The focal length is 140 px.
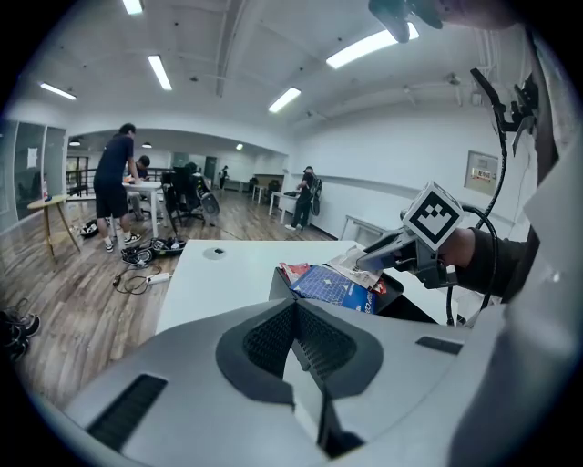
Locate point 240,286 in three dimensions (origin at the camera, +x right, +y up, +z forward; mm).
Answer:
(-113, -117, 273)

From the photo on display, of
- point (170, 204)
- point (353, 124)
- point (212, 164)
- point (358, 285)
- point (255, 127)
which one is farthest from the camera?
point (212, 164)

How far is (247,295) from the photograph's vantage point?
0.831 ft

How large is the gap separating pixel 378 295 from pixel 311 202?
2892 millimetres

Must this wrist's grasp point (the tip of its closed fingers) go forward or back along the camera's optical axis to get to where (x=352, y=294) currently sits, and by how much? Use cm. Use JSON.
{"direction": "forward", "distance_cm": 7.9}

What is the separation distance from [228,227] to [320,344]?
281.0cm

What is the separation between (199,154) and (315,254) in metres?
5.14

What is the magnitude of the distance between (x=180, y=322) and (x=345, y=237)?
10.079 ft

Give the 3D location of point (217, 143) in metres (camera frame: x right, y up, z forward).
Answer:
(-2.538, 2.940, 3.765)

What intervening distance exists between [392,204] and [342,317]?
2705 millimetres

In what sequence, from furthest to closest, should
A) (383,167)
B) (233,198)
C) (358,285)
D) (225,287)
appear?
(233,198) → (383,167) → (225,287) → (358,285)

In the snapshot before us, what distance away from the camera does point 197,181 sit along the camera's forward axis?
6.355ft

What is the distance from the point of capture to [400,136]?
176.7cm

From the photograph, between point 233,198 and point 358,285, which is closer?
point 358,285

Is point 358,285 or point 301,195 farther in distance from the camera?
point 301,195

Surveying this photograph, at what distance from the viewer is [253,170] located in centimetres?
522.5

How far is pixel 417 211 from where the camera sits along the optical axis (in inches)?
5.79

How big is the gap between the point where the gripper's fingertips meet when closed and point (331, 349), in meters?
0.05

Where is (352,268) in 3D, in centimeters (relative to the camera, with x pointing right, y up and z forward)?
(11.7, -7.2, 25.5)

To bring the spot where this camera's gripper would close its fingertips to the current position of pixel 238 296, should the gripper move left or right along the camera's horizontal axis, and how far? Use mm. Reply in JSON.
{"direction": "left", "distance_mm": 117}

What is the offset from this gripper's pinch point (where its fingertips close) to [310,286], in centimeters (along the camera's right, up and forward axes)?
(1.5, -2.3, 7.5)

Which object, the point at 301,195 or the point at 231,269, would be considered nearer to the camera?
the point at 231,269

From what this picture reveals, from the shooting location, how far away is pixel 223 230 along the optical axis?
2.39 m

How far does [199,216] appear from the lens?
2.52 meters

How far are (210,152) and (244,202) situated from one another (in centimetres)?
211.9

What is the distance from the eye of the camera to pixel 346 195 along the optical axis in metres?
2.91

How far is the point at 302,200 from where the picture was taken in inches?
117.00
